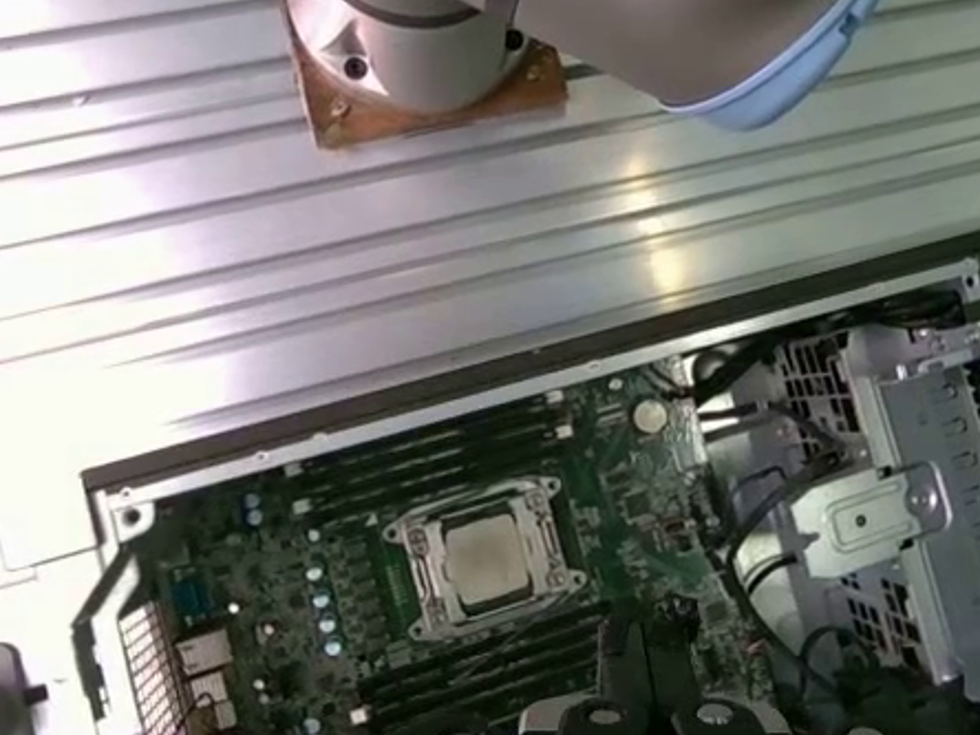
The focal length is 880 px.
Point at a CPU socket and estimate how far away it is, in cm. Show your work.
Pixel: (488, 561)
Opposite edges: (414, 577), (557, 537)
Span in pixels = √((557 - 414)² + (577 - 537)²) = 148 px
Actual span ≈ 8.3 cm
Distance from the camera = focal length × actual span / span in pixels = 880 × 8.3 / 148 = 49.4 cm
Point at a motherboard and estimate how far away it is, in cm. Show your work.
Pixel: (369, 588)
Opposite edges: (180, 673), (723, 525)
Span in pixels = √((723 - 180)² + (673 - 525)²) = 563 px
Actual span ≈ 30.6 cm
Distance from the camera = focal length × actual span / span in pixels = 880 × 30.6 / 563 = 47.8 cm
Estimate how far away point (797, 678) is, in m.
0.526
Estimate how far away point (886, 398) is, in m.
0.473
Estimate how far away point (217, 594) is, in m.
0.469
